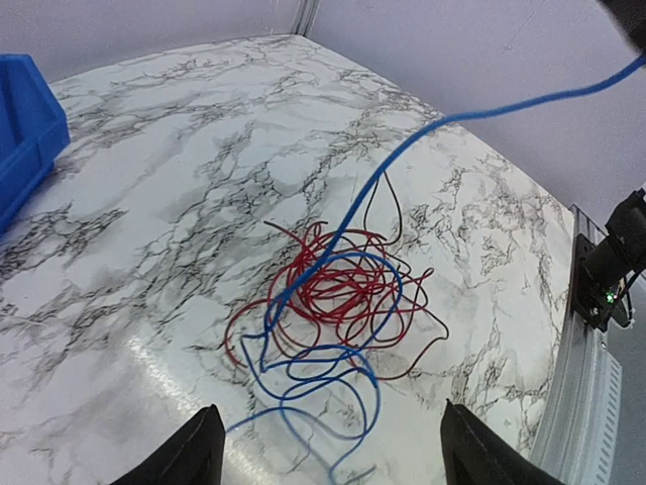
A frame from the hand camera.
<question>Identify whichever of the spot at (359,77) and the spot at (137,173) lies farther from the camera.</question>
<answer>The spot at (359,77).</answer>
<question>How far off is the spot at (536,93) from whoever took this picture, in millimetres?</question>
<answer>503 mm.</answer>
<question>How far is the spot at (331,21) located from the spot at (447,148), in millimetres?</question>
<answer>448 mm.</answer>
<question>quick check: the spot at (594,167) or the spot at (331,21) closer to cam?</question>
<answer>The spot at (594,167).</answer>
<question>How far is the spot at (230,267) from me, looking through this camera, in millimetres?</question>
<answer>249 mm.</answer>
<question>Quick one: depth of the spot at (447,148), in millimetres?</question>
<answer>491 mm.</answer>
